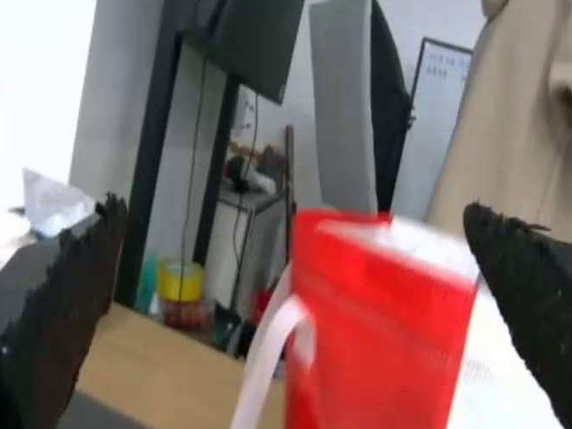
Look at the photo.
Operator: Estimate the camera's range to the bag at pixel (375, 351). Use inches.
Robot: About 8.2 inches.
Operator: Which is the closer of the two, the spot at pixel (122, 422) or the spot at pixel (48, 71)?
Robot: The spot at pixel (122, 422).
